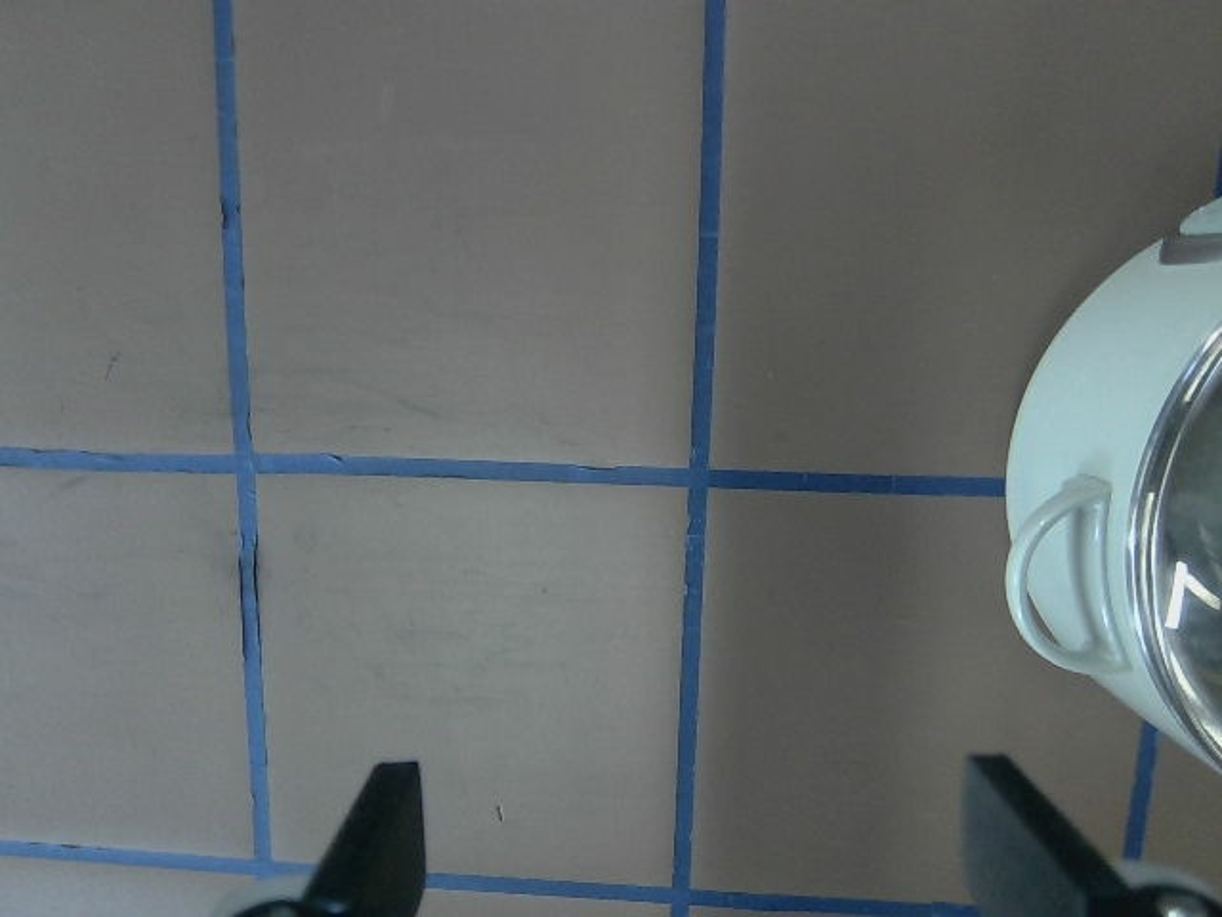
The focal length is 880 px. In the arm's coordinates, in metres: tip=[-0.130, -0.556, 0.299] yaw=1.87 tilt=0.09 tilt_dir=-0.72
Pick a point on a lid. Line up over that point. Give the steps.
Lid: pixel (1186, 574)
Where the gripper would land: (686, 483)
Offset right in the picture ≈ 0.188 m
Offset up in the picture ≈ -0.013 m
Picture right, in the arm's axes = (cos(yaw), sin(yaw)) = (cos(1.87), sin(1.87)) = (-0.295, 0.956)
Picture up, in the arm's axes = (-sin(yaw), cos(yaw)) = (-0.956, -0.295)
Move = offset right · picture right + offset up · picture up = 0.188 · (-0.295, 0.956) + (-0.013) · (-0.956, -0.295) = (-0.043, 0.184) m
Target = tip + move = (-0.130, -0.556) + (-0.043, 0.184) = (-0.173, -0.372) m
Length of the move = √((-0.043)² + 0.184²) = 0.189 m
Lined up already (within 0.02 m)? 0.189 ≥ 0.02, so no
